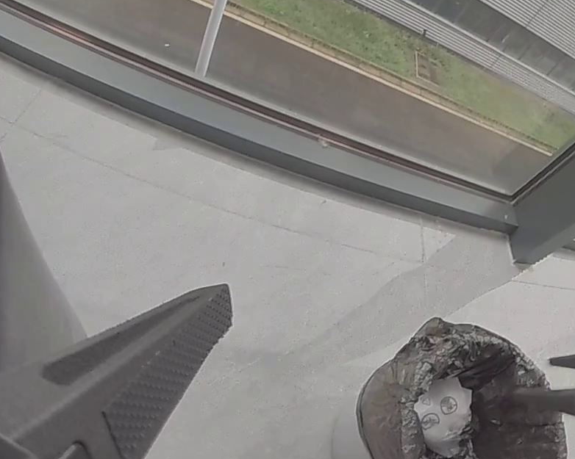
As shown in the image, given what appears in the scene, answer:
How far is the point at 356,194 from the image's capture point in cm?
75.0

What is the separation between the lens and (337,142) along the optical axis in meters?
0.749

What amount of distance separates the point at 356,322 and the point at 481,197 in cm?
42.0

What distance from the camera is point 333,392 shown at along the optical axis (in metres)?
0.577

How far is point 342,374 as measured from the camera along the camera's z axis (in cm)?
59.1

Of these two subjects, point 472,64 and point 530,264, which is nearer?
point 472,64

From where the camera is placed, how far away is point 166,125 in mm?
688

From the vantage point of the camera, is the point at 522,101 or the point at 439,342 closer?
the point at 439,342

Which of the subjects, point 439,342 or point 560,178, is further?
point 560,178

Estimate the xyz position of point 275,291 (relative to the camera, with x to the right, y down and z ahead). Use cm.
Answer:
(-2.0, 9.5, 62.2)

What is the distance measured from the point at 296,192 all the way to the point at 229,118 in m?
0.181

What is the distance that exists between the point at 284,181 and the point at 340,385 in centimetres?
35.6

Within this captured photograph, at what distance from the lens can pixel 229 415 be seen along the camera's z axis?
0.529m

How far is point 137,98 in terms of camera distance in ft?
2.148

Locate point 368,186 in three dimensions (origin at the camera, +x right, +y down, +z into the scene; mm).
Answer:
(155, -80, 737)

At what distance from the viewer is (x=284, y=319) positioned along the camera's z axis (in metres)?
0.608

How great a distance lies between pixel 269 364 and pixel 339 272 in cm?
19.0

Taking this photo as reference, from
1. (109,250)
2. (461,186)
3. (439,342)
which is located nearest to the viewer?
(439,342)

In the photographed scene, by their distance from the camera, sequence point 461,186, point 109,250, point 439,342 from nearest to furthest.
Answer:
point 439,342 < point 109,250 < point 461,186

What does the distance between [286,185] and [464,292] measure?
0.401m

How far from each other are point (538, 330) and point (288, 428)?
552 millimetres

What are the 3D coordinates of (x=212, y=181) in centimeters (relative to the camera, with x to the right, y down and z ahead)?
(-12.8, -7.6, 67.0)

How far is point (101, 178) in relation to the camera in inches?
24.10
